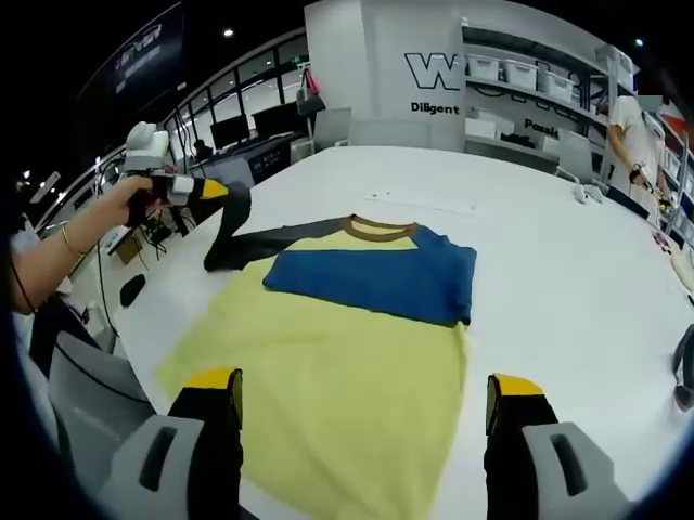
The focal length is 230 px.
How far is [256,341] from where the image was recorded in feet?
0.829

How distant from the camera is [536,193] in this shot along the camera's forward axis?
51.7 cm

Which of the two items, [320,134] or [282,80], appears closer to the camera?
[320,134]

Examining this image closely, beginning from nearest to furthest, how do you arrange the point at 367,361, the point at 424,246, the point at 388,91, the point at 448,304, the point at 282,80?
1. the point at 367,361
2. the point at 448,304
3. the point at 424,246
4. the point at 388,91
5. the point at 282,80

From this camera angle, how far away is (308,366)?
0.225 metres

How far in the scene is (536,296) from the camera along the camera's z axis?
255mm

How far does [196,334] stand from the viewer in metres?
0.263

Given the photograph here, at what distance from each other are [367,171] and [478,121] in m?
1.588

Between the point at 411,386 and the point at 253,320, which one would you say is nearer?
the point at 411,386

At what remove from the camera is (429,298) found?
0.900ft

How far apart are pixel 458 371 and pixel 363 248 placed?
232mm

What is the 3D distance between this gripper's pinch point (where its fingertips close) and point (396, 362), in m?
0.104

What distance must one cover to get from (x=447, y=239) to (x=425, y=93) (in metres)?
2.484

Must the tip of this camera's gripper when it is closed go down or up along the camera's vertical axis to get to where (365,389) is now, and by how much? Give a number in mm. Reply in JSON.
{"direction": "down", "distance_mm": 61}

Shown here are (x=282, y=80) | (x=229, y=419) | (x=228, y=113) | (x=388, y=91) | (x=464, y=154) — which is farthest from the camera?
(x=228, y=113)

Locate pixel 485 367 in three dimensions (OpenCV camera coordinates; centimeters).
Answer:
(13.2, 10.2, 19.9)

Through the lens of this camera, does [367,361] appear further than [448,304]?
No

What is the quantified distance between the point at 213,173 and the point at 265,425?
2.668 meters

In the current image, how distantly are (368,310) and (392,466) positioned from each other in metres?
0.180

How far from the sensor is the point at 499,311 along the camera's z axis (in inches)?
9.81

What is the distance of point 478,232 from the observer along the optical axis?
14.91 inches

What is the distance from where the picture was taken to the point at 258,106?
2.946 metres

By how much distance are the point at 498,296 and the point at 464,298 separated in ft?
0.203

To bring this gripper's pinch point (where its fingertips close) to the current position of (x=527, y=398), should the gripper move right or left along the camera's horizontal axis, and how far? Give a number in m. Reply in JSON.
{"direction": "right", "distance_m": 0.054}

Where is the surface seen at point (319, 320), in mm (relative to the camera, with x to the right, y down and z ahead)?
(-49, 60, 271)

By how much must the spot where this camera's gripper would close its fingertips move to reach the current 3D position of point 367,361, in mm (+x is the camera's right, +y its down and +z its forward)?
(-4, 39, 97)

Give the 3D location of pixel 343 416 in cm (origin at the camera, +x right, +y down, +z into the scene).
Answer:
(-1.5, 13.6, 18.2)
